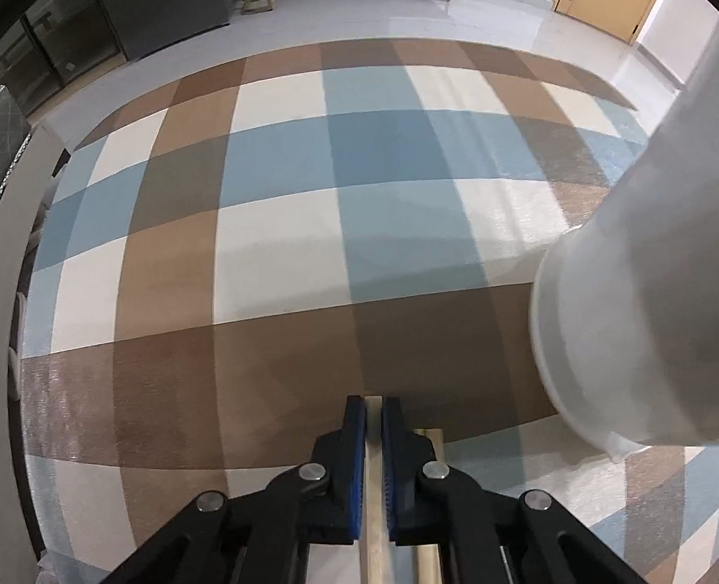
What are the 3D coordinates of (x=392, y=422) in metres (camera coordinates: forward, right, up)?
(0.097, 0.010, -0.041)

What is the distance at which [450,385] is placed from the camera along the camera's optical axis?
4.94 inches

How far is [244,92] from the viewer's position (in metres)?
0.199

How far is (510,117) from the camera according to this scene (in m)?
0.188

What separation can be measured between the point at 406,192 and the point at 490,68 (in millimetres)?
174

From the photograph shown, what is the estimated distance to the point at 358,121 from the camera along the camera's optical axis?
0.181 meters

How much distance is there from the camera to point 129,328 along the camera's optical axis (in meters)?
0.135

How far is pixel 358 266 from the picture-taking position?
0.475 ft

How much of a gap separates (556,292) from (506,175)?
8.5 cm

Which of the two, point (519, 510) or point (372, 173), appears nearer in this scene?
point (519, 510)

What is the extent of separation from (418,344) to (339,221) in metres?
0.068

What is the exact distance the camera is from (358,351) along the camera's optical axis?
0.429 feet

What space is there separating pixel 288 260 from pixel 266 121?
10.6 cm

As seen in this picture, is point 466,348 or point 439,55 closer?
point 466,348

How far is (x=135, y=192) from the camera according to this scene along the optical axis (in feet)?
0.549

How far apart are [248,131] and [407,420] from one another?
0.186 metres

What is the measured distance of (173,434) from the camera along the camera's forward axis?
117 mm

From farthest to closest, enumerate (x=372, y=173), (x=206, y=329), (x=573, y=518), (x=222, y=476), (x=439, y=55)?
(x=439, y=55) > (x=372, y=173) > (x=206, y=329) > (x=222, y=476) > (x=573, y=518)

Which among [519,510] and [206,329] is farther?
[206,329]

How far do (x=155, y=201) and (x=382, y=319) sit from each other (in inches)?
5.87

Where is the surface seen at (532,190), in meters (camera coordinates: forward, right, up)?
(0.164, 0.097, 0.060)

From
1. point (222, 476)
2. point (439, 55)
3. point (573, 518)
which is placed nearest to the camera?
point (573, 518)

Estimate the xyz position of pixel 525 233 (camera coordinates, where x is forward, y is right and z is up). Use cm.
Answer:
(15.2, 8.5, 3.2)
